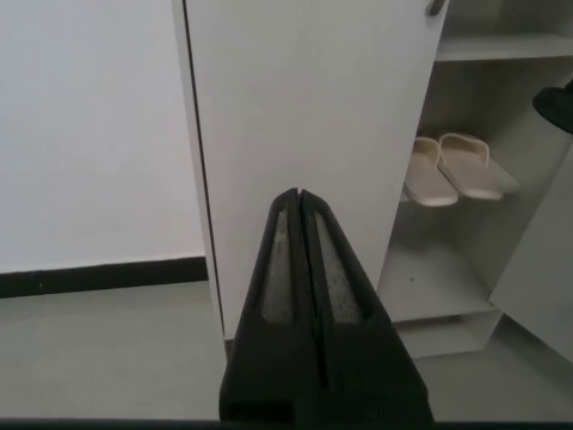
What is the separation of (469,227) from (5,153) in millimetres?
853

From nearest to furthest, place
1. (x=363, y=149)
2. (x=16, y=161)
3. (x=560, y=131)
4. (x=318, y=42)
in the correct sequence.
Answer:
(x=318, y=42) < (x=363, y=149) < (x=560, y=131) < (x=16, y=161)

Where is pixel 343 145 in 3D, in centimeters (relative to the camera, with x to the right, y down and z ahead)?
(6.0, -7.5, 42.6)

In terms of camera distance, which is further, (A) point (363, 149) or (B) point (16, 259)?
(B) point (16, 259)

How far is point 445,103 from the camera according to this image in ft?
2.413

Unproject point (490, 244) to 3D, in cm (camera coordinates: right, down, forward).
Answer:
(36.0, 5.2, 71.3)

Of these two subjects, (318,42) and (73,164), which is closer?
(318,42)

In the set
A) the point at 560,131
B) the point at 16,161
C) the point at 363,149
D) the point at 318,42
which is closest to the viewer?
the point at 318,42

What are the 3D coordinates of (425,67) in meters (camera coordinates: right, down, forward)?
(0.136, -0.145, 0.393)

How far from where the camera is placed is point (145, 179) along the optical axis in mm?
721

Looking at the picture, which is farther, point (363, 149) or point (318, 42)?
point (363, 149)

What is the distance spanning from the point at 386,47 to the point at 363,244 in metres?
0.251

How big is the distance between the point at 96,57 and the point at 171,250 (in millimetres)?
402

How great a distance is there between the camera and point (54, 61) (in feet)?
1.892

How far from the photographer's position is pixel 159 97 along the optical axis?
63.5 cm

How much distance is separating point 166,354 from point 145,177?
13.55 inches

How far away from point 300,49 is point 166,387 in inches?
24.57

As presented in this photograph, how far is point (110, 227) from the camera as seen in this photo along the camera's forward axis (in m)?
0.768

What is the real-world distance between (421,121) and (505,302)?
0.348 metres

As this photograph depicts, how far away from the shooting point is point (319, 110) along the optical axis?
395 mm

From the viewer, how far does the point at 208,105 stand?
36.3 centimetres

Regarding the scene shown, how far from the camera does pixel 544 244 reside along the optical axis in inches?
23.02

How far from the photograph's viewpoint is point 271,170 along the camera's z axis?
1.391 ft
